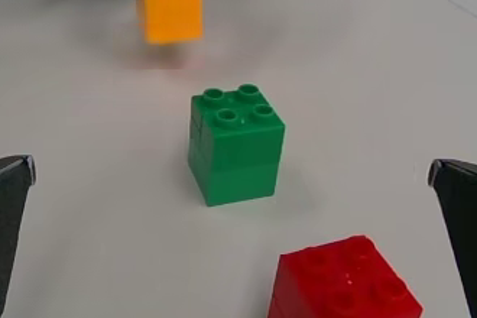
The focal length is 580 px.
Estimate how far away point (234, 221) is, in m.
0.230
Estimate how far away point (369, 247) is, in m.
0.169
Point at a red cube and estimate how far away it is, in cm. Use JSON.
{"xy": [344, 315], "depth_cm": 14.8}
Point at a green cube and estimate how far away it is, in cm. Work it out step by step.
Position in the image: (236, 127)
Edge pixels: (237, 90), (237, 200)
Apparent size = 200 − 90 = 110 px
Actual size ≈ 4.5 cm
Distance = focal length × actual size ÷ apparent size = 580 × 4.5 ÷ 110 = 23.7 cm
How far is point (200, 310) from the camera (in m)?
0.193
